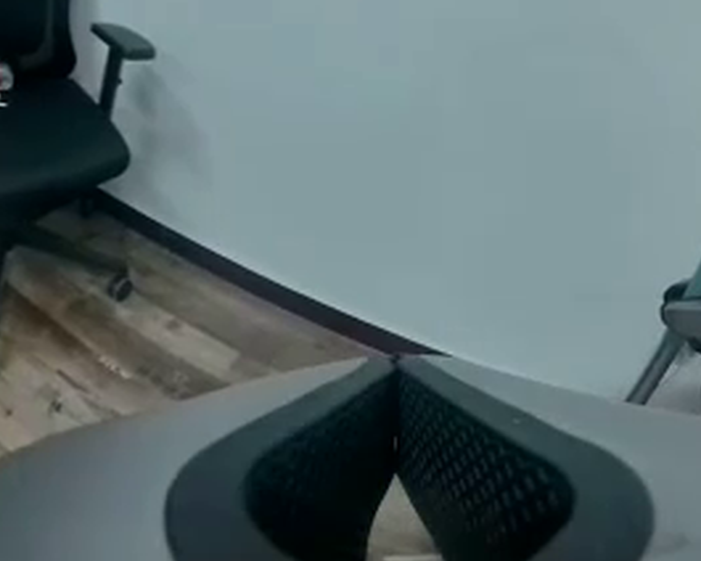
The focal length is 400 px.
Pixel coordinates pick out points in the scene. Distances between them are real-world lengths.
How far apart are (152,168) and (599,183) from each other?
114.3 centimetres

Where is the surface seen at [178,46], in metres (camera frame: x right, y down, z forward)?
(-0.434, -0.535, 0.822)

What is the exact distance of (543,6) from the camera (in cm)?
55.6

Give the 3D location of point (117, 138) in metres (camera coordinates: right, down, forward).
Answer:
(-0.493, -0.266, 0.748)

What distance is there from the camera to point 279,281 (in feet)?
3.760

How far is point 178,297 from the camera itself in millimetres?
1100

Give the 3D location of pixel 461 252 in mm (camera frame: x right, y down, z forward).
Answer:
(257, -58, 917)

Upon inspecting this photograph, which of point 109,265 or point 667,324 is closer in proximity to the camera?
point 667,324

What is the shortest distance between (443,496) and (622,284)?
3.185 ft

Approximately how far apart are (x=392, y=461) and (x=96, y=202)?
140.4 centimetres

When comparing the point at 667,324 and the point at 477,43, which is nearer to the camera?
the point at 667,324

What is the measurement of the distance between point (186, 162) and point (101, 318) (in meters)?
0.453

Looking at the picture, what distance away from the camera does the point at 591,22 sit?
1.790ft

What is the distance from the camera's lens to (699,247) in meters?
0.735

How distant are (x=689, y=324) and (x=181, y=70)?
1058mm

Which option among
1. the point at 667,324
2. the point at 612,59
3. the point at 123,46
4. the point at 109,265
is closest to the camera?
the point at 667,324

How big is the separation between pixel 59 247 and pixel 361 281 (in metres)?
0.779

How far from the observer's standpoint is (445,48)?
2.161 ft

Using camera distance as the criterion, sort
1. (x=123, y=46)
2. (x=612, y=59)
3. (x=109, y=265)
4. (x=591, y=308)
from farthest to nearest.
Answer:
1. (x=109, y=265)
2. (x=591, y=308)
3. (x=123, y=46)
4. (x=612, y=59)

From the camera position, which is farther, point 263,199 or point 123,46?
point 263,199

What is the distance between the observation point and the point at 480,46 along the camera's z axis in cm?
63.6

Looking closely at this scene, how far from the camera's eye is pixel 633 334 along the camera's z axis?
36.23 inches

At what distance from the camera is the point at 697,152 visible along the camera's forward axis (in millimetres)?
620
